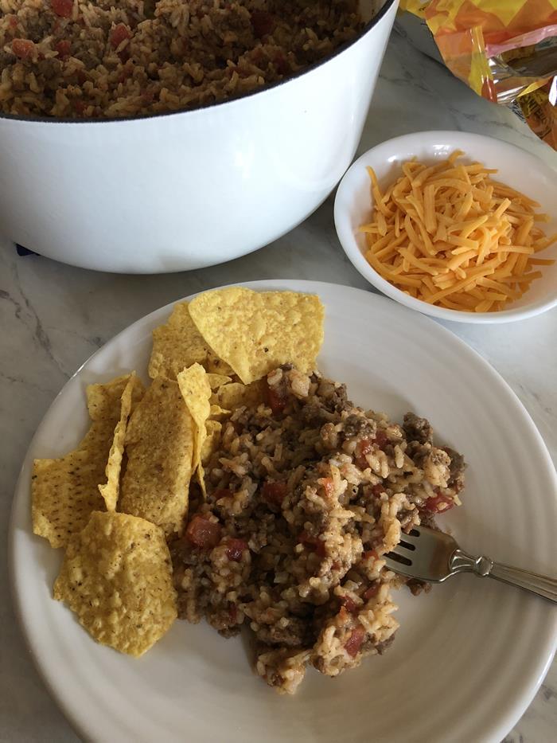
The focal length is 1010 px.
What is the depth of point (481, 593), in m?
0.45
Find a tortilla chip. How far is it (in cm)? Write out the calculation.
Position in the image: (77, 470)
Edge pixels: (47, 538), (126, 374)
Size in the image = √((126 - 47)² + (538 - 374)²) = 182 px
Real size ≈ 8.5 cm
Depth = focal length × real size / size in the image = 1010 × 8.5 / 182 = 47.2 cm
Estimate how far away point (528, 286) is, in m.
0.54
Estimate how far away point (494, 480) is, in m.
0.47
